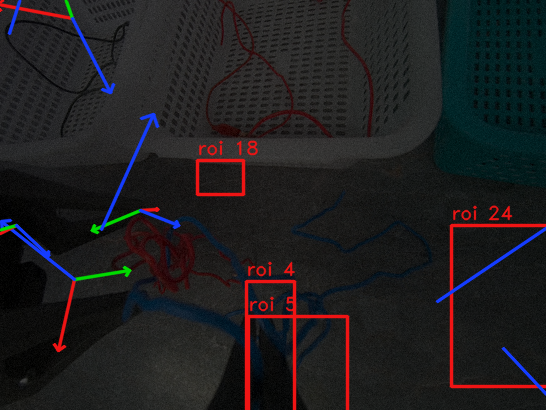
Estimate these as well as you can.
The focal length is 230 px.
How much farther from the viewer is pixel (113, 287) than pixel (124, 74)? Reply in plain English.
52 mm behind.
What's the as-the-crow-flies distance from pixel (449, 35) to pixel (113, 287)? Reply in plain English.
roughly 385 mm
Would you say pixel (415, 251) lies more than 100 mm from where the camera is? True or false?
true
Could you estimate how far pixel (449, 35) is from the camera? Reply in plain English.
The depth is 162 mm.
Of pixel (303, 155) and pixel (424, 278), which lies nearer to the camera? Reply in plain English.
Closer: pixel (303, 155)
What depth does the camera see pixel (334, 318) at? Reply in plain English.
221 mm, roughly.
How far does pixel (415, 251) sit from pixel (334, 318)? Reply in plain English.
About 95 mm, straight-line.
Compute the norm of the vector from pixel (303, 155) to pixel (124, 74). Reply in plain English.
~199 mm
